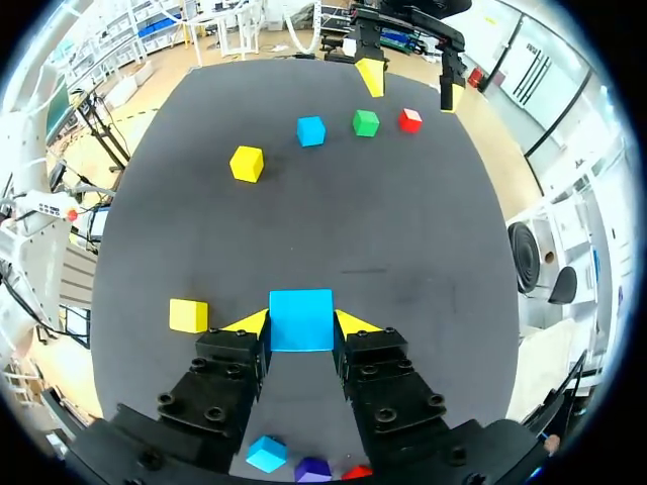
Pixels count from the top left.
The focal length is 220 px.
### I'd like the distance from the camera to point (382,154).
Roughly 11.4 in from the viewpoint.

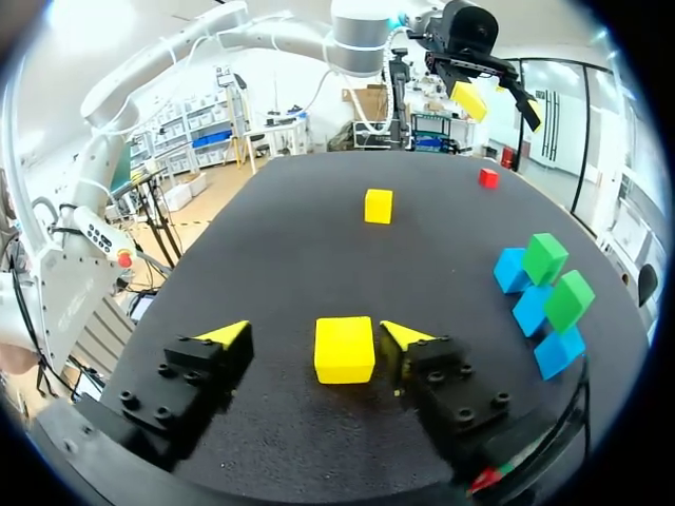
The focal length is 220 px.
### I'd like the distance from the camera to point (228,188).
Roughly 107.8 in from the viewpoint.

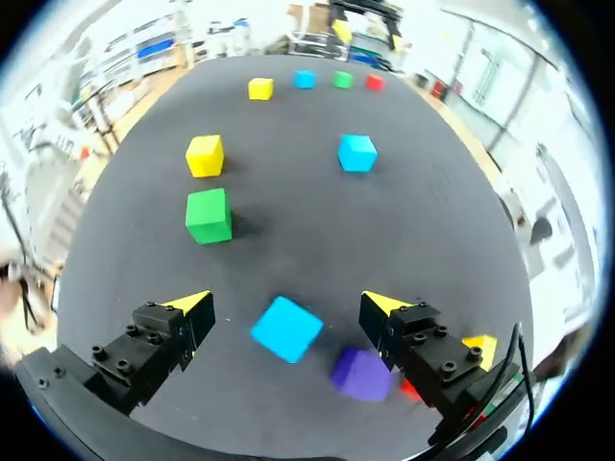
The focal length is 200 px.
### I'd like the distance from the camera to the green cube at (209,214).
Roughly 5.3 in from the viewpoint.

